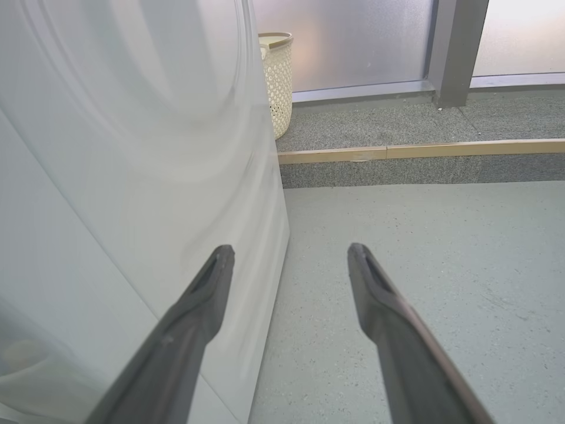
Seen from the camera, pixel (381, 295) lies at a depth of 0.09 m.
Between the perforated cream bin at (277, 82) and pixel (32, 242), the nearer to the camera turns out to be pixel (32, 242).
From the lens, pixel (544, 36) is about 0.80 m away.
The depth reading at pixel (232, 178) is 0.37 m.
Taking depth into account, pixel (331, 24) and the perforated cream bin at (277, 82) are 0.31 m apart.
